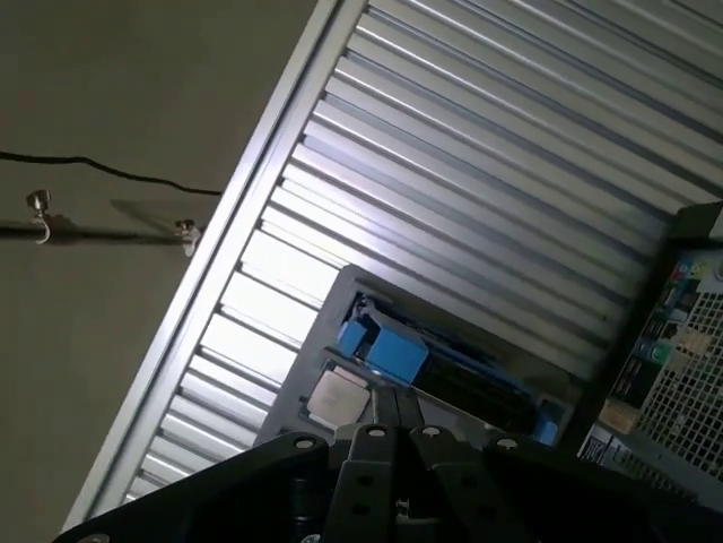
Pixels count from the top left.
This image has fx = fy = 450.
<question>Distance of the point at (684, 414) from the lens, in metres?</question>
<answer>0.29</answer>
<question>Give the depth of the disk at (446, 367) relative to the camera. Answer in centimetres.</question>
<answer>22</answer>
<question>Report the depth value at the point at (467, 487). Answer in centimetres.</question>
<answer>9</answer>
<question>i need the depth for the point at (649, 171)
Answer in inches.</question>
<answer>15</answer>
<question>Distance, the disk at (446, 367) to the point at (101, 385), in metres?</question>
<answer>1.24</answer>
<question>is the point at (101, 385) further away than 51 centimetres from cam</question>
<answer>Yes.</answer>
